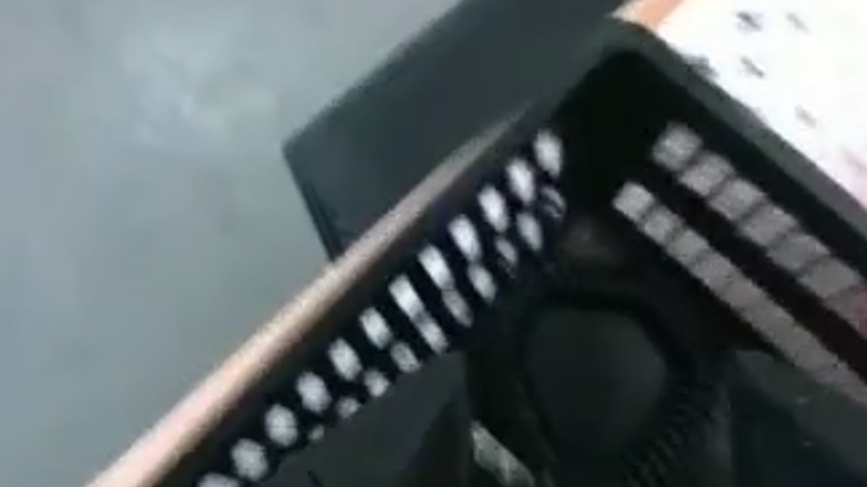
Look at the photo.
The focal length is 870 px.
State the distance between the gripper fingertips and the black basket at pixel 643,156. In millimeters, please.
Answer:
59 mm.
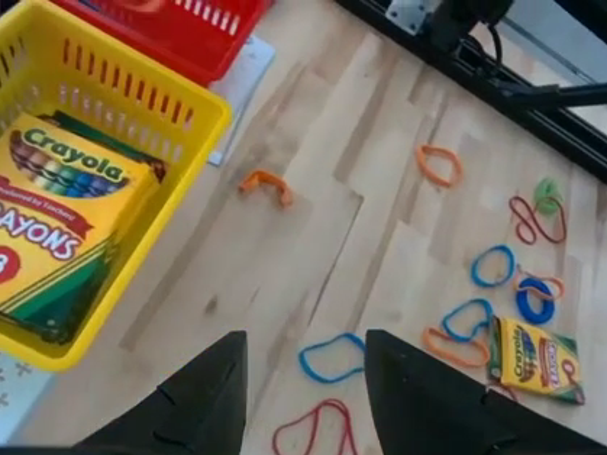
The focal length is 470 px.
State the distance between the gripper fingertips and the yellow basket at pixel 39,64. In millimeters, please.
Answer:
222 mm.
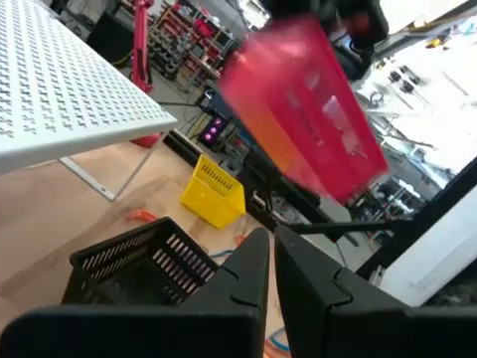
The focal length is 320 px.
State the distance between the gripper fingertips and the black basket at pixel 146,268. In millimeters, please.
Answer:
290 mm.
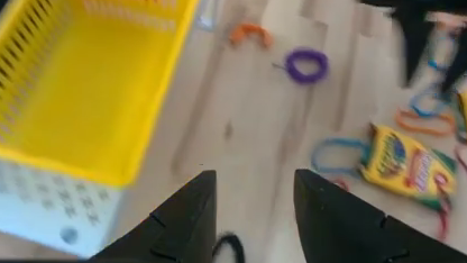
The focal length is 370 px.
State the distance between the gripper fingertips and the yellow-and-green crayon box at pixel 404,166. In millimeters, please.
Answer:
355 mm.
